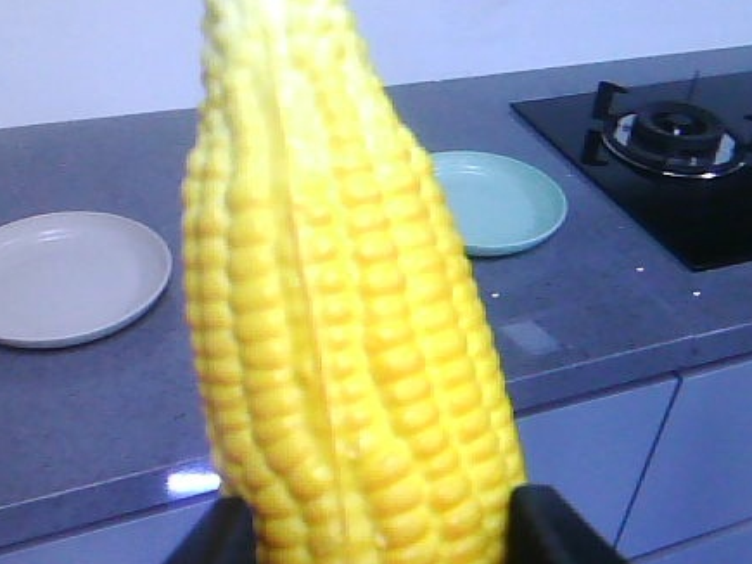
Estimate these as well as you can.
Operator: Would pulling the round gas burner near x=668, y=137 toward the yellow cob near x=360, y=417 mean dragging it to the right in the image?
Robot: no
Operator: Using a camera frame where z increases straight out from the lens, is the z value of the round gas burner near x=668, y=137 larger than that of the yellow cob near x=360, y=417?
Robot: yes
Operator: If a ripple spread out evenly in all directions from the camera, which object would it pass second, the yellow cob near x=360, y=417 or the round gas burner near x=668, y=137?
Robot: the round gas burner
Operator: Suppose the image is mirrored across its horizontal midline. Is the round gas burner near x=668, y=137 then right or left of centre?
Robot: right
Operator: If this image were a map with north pointing down, which of the round gas burner near x=668, y=137 or the yellow cob near x=360, y=417 would lie further north?
Robot: the yellow cob
